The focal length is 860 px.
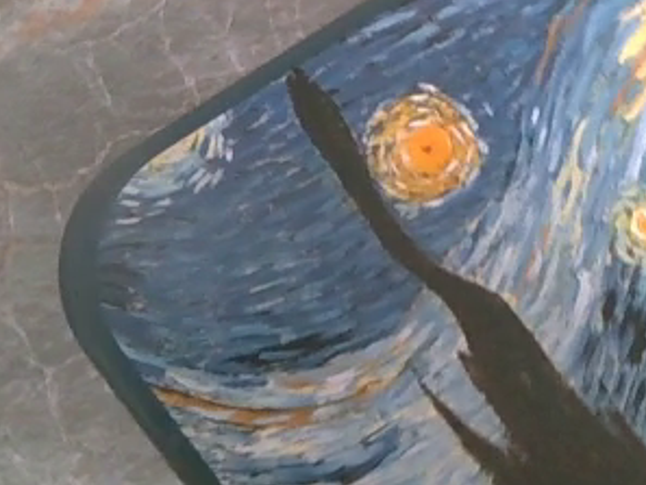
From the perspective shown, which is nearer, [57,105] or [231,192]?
[231,192]

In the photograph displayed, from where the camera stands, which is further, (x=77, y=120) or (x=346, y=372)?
(x=77, y=120)

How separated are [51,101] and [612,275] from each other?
0.376ft

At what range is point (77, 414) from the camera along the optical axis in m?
0.16

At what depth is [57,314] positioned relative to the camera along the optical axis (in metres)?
0.16

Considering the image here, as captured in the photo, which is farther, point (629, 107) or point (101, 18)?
point (101, 18)

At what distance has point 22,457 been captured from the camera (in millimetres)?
156

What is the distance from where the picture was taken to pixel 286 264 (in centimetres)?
8.9

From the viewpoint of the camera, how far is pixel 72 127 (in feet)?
0.54

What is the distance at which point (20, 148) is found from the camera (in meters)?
0.16

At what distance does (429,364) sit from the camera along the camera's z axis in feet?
0.29

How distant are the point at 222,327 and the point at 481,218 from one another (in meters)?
0.03

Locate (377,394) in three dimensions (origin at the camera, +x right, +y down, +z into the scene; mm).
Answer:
(6, 16, 87)

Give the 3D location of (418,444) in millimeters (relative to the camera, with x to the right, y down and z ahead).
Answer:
(10, 21, 87)

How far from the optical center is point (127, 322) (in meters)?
0.09

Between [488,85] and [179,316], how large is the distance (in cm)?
4.1

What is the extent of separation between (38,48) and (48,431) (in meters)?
0.07

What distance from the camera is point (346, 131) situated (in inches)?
3.62

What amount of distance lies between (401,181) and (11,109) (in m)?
0.10

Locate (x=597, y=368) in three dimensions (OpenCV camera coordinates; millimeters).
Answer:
(30, 14, 90)

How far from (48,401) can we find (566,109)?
0.353ft
